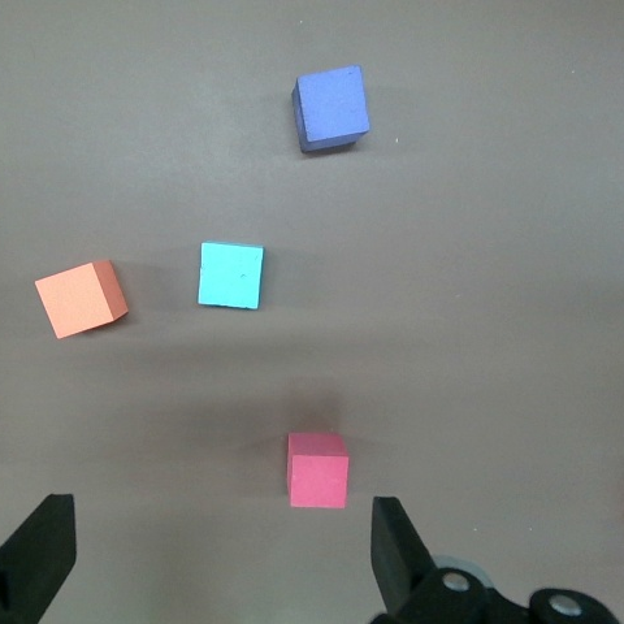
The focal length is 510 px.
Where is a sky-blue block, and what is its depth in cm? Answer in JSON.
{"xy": [329, 98], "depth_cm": 45.6}
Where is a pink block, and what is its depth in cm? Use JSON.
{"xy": [319, 455], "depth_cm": 52.0}
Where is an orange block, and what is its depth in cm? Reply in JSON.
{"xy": [81, 298], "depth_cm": 48.2}
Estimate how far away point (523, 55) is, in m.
0.507
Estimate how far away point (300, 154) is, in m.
0.522
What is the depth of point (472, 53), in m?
0.506
